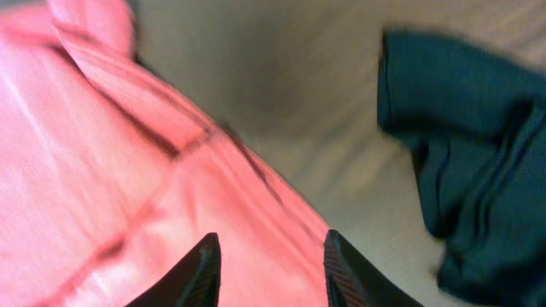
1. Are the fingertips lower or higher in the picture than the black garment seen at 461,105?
lower
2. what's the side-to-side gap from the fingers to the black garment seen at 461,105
13.1cm right
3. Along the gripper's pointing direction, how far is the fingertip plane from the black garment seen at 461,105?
about 11.5cm
